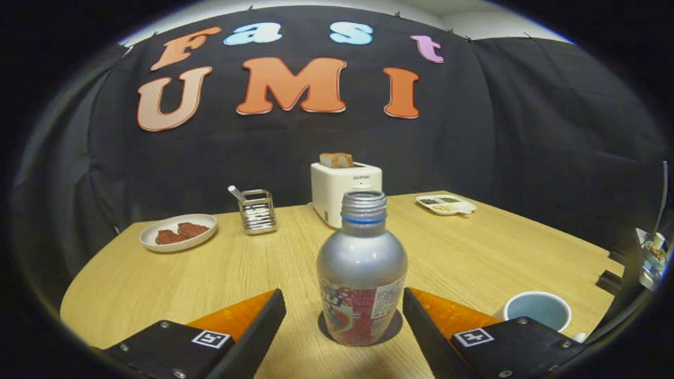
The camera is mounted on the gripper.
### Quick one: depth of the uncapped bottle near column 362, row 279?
approximately 0.130m

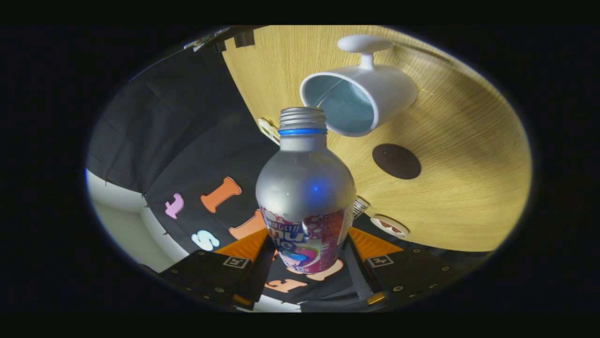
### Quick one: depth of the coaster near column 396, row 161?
approximately 0.217m

